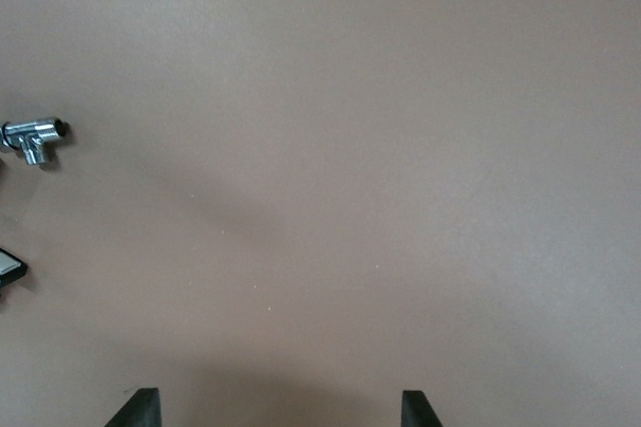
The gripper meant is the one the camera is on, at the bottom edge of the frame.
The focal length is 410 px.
Measure the sideways offset of the metal fitting near x=30, y=136 from the jaws.
1: left by 0.229 meters
2: right by 0.229 meters
-> 1
Where does the metal fitting near x=30, y=136 lie vertically with respect to the gripper's line of approach, according to the wrist camera?
1: down by 0.150 meters
2: up by 0.150 meters
-> 2
How far forward is the metal fitting near x=30, y=136, measured from the fingertips along where the gripper points?
1: 0.824 meters
2: 0.200 meters
3: 0.406 meters
4: 1.673 meters
-> 2
